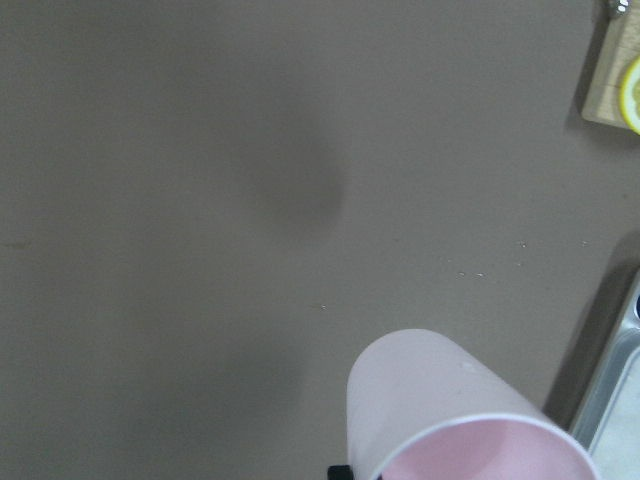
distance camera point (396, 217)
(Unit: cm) Point (396, 217) sits about 30.8 cm away.
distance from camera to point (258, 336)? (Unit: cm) Close to 32.3 cm.
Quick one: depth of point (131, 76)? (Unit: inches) Estimated at 10.9 in.
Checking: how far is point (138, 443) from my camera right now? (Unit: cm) 33.9 cm from the camera.
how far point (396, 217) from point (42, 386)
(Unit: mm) Roughly 271 mm in a straight line.
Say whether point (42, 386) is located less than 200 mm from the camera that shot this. Nope
